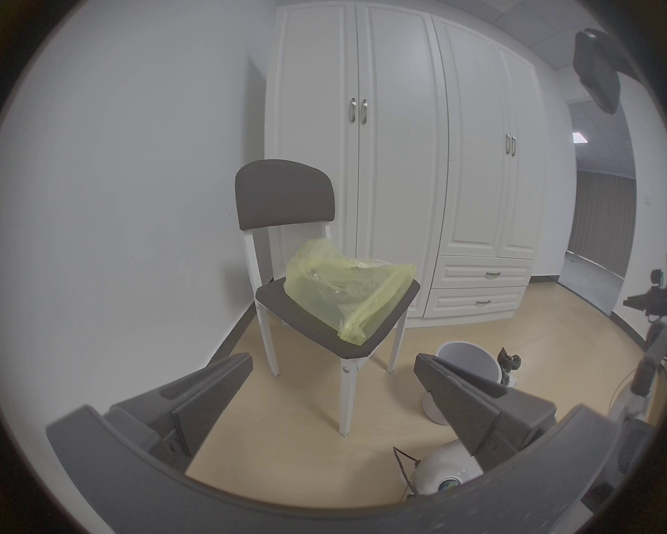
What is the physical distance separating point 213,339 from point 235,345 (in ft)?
0.550

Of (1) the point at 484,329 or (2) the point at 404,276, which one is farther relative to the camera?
(1) the point at 484,329

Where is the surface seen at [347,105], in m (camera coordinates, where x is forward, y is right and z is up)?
(0.573, 0.055, 0.658)

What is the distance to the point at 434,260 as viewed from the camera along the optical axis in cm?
80.2

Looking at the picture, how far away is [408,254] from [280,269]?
60.5 cm

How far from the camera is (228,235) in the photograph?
0.789 metres

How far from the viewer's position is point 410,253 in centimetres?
79.6

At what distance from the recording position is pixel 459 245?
768 mm

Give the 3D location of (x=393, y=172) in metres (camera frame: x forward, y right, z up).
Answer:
(0.671, 0.246, 0.393)

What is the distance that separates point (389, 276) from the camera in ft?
1.490

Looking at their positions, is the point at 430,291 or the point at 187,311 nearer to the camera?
the point at 187,311

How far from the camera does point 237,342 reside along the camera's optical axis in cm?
83.6

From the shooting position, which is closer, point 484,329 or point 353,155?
point 353,155

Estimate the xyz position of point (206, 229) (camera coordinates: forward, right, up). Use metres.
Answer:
(0.639, -0.523, 0.158)

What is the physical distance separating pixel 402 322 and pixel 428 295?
14.98 inches

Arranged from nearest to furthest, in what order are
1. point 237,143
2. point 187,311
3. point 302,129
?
point 187,311
point 302,129
point 237,143

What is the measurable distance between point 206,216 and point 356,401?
936 mm

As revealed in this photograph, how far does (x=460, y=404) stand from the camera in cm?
5.3

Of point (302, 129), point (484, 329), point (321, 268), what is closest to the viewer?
point (321, 268)

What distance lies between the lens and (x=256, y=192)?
0.447m

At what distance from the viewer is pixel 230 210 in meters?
0.792

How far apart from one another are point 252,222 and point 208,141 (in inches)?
20.57

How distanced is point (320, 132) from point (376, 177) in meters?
0.290
